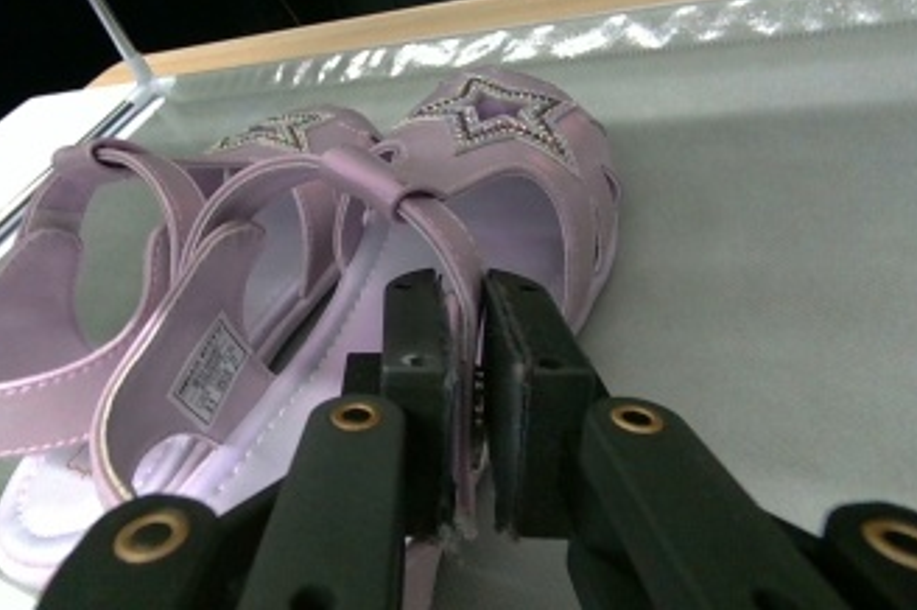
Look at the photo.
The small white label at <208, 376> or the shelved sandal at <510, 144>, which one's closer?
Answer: small white label
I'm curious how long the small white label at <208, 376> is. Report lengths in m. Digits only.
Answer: 0.015
